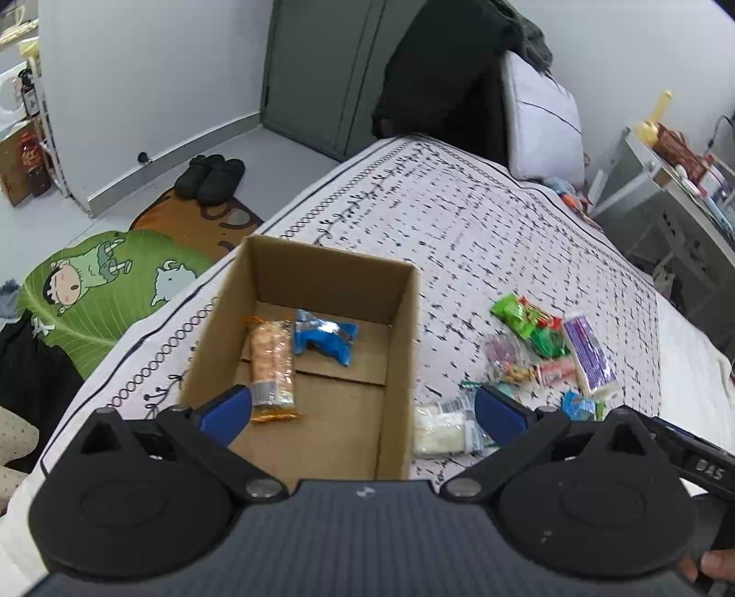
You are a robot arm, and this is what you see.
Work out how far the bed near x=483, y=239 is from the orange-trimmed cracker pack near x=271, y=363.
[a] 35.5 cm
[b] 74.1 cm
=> [a]
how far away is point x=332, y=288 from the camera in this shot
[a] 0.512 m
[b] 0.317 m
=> [b]
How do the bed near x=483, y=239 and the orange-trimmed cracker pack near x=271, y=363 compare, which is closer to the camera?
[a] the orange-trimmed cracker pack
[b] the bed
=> [a]
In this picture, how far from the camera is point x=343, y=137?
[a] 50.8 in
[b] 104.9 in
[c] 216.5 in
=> [a]
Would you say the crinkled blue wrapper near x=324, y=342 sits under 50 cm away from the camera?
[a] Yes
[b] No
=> [a]
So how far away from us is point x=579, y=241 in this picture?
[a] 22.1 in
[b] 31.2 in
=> [a]
